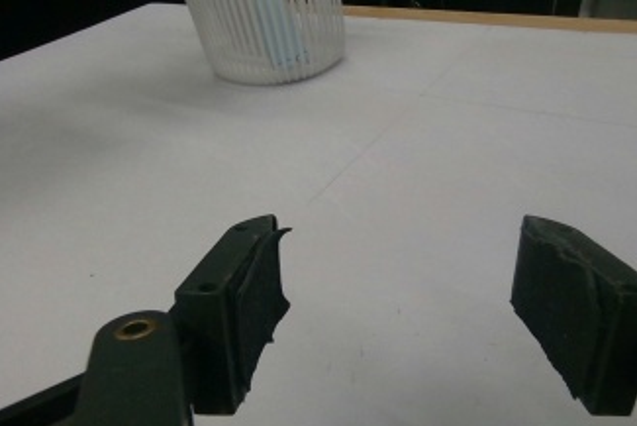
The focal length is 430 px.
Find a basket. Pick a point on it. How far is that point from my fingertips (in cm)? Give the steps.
Where the fingertips would meet: pixel (397, 260), depth ≈ 11.2 cm
Basket: pixel (269, 46), depth ≈ 31.6 cm
Forward = object depth - fingertip depth = 31.6 - 11.2 = 20.4 cm
Right of the fingertips ≈ -7.9 cm
Down from the fingertips ≈ -14.7 cm
Straight-line distance = √(forward² + right² + down²) = √(20.4² + (-7.9)² + (-14.7)²) = 26.4 cm
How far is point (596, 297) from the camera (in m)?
0.075
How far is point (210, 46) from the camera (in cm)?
34.3
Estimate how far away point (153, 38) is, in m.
0.484
